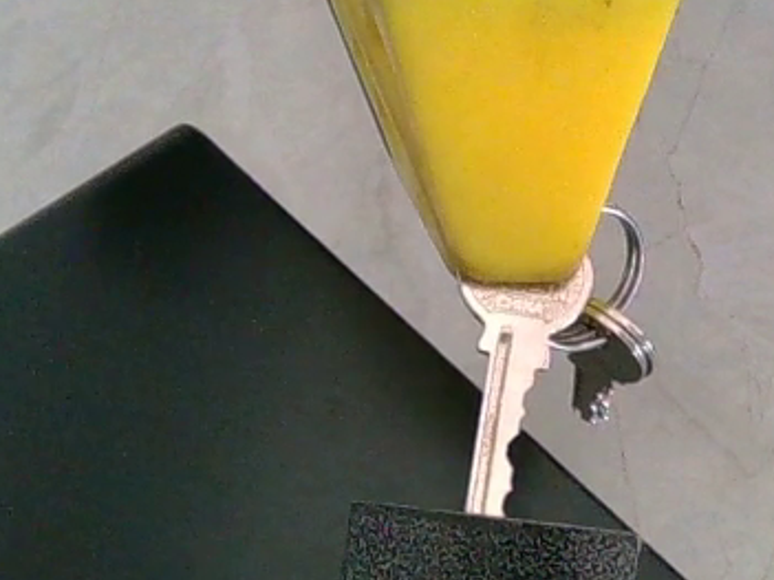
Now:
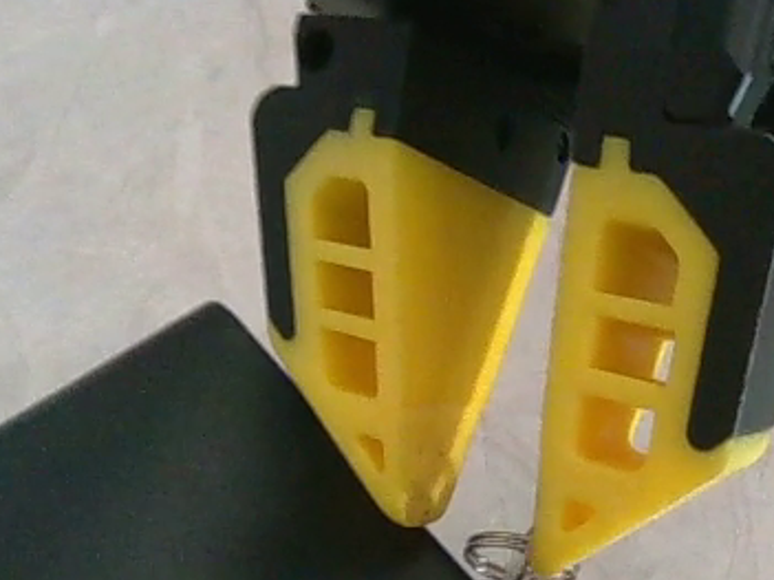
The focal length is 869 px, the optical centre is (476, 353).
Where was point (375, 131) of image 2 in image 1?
out of view
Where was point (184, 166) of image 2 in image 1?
[232, 82]
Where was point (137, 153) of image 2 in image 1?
[183, 74]
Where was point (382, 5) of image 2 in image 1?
out of view
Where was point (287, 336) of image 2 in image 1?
moved
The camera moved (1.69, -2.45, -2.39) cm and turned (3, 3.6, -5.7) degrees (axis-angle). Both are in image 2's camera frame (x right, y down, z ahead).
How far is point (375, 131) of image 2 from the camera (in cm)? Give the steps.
In image 1: out of view, so can't triangulate
Estimated depth ≈ 12.1 cm
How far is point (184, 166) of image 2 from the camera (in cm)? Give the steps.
In image 1: (232, 82)
Lens distortion: small
Without the rotation = (232, 82) rotated by (-3, -3.6, 5.7) degrees = (203, 101)
Disparity in y = 101 − 166 = -65 px
Pixels from centre = 101 − 353 = -252 px
Depth = (focal length × move down − pixels from centre × move ahead) ÷ disparity = (869 × (-2.45) − (-252) × (-2.39)) ÷ (-65) = (-2129.05 − 602.28) ÷ (-65) = -2731.33 ÷ (-65) = 42.0 cm
